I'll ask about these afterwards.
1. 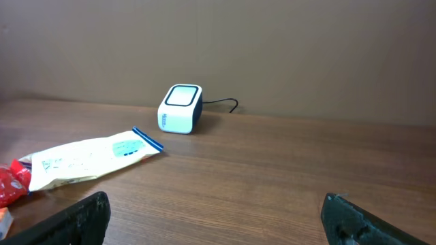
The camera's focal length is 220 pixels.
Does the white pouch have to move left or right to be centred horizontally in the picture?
right
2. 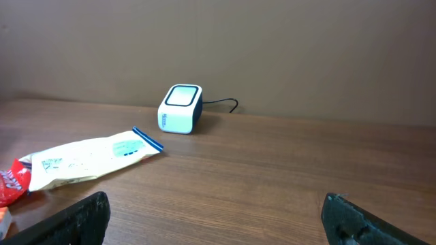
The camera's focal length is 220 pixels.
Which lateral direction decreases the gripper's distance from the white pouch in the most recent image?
left
